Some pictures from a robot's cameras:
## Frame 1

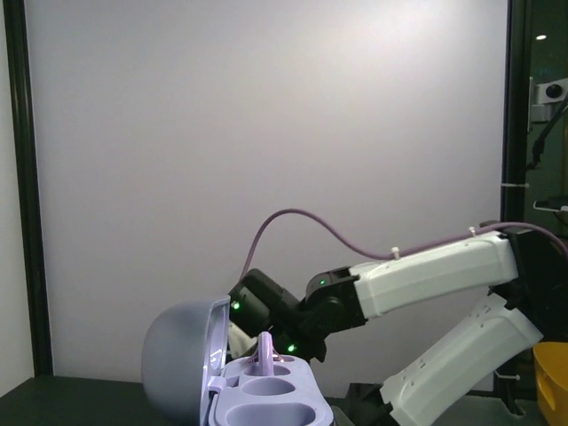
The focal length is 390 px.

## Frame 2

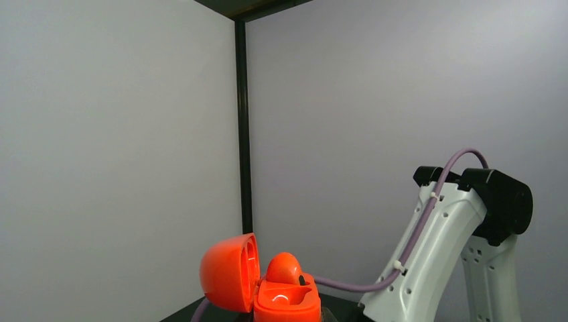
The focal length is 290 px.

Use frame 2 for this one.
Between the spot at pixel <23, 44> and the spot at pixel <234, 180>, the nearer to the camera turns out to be the spot at pixel <23, 44>.
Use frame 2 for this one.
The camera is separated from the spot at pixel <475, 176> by 31.4 centimetres.
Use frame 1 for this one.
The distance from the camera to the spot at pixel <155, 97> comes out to 80.1 centimetres.
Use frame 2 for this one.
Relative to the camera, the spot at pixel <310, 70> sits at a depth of 93.6 centimetres.
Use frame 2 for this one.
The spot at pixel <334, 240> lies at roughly 91.4 centimetres from the camera.
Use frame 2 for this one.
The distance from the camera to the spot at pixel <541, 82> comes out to 62.8 centimetres.
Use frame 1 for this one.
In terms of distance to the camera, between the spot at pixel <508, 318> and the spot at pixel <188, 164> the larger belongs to the spot at pixel <188, 164>.
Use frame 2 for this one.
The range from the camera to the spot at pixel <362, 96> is 84.8 centimetres.
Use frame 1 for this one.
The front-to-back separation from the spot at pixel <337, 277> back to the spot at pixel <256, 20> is 28.9 centimetres.
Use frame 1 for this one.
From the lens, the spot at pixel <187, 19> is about 77.8 centimetres away.
